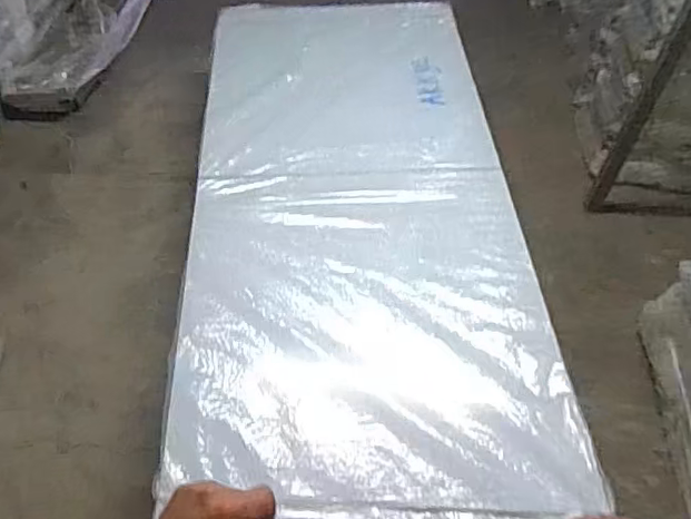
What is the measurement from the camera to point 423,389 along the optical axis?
4.187 ft

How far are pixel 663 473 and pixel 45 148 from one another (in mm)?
2088

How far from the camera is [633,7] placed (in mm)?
2012

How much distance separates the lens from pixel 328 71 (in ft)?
6.289

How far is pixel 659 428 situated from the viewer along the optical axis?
1667 millimetres

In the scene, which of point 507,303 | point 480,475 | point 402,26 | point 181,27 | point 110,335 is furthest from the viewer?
point 181,27

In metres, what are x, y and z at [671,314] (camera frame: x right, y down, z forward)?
(0.775, 0.132, 1.630)

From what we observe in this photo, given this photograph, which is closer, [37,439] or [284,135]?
[37,439]

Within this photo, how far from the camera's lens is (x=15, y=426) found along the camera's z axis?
4.846 feet

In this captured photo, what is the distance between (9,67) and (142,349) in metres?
1.241

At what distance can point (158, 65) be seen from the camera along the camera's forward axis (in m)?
2.402

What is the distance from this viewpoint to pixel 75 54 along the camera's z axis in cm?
219.7

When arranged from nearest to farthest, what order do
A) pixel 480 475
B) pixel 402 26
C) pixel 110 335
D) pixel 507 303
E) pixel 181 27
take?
pixel 480 475
pixel 507 303
pixel 110 335
pixel 402 26
pixel 181 27

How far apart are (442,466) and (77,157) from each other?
65.25 inches

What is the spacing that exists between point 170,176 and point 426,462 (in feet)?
4.569

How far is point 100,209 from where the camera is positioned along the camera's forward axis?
204.5cm

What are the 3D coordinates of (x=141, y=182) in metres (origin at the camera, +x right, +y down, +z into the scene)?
(-0.710, -0.270, 2.116)

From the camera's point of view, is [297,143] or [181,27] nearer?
[297,143]

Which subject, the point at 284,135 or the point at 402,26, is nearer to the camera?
the point at 284,135

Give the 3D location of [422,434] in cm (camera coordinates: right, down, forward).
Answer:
(13.8, 32.3, 119.0)

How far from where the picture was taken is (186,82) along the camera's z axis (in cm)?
240.1

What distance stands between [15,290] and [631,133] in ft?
5.888

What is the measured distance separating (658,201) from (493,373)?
3.314 ft
